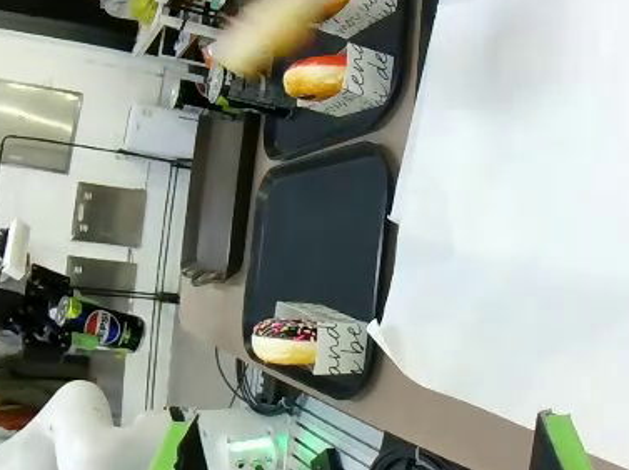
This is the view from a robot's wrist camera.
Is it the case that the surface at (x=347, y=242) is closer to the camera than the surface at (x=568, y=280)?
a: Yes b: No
b
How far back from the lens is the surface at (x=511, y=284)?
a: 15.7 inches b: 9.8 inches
a
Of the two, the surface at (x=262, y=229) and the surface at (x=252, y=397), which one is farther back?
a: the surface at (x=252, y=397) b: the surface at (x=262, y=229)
a
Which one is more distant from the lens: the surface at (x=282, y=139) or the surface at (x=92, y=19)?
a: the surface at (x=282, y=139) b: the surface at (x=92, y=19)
b
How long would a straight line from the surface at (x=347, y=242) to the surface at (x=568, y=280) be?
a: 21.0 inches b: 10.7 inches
b
